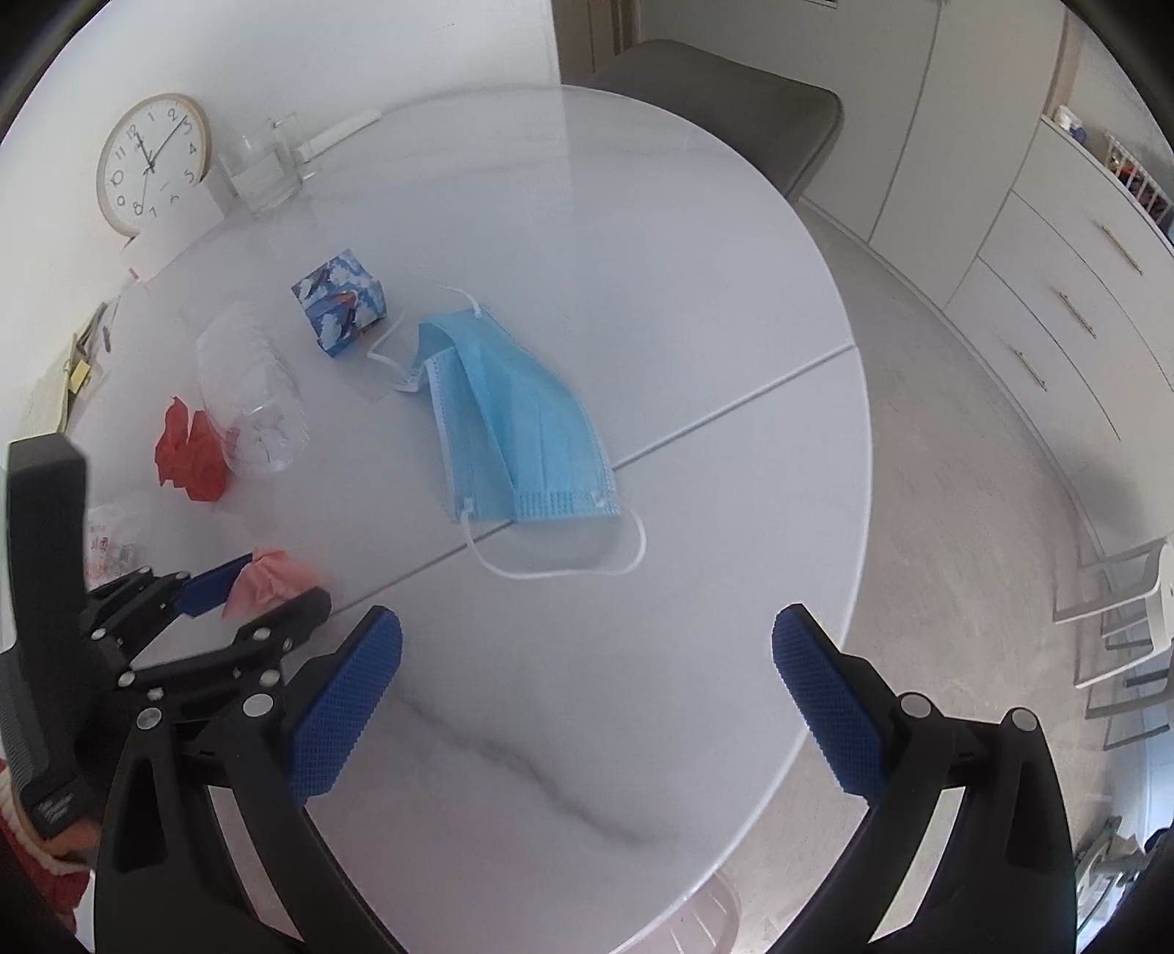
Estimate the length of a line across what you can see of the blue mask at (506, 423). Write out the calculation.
Real size: about 6.6 cm
Endpoints: (442, 451), (574, 395)
Size in pixels = sqrt((574 - 442)^2 + (451 - 395)^2) = 143 px
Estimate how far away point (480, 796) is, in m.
0.15
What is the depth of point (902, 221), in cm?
111.2
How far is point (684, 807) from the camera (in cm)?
14.9
